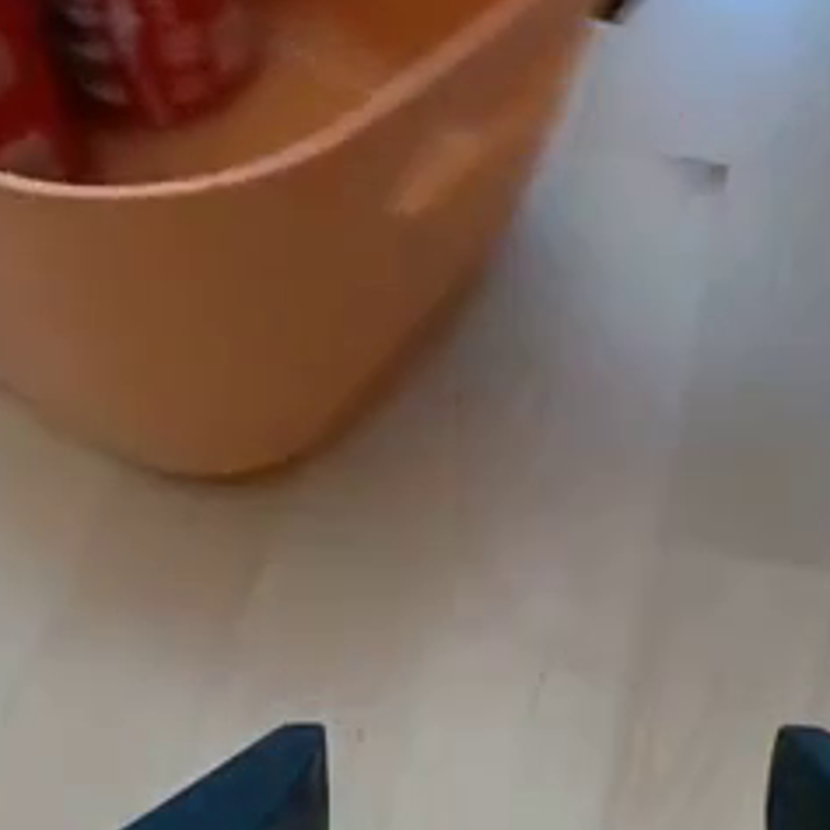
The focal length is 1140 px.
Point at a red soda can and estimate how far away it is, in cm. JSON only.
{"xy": [155, 15], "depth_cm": 30.8}
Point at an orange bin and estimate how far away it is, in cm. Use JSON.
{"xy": [194, 299], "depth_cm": 21.5}
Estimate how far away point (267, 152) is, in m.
0.339
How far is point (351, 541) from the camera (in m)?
0.289
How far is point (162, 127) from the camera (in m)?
0.337
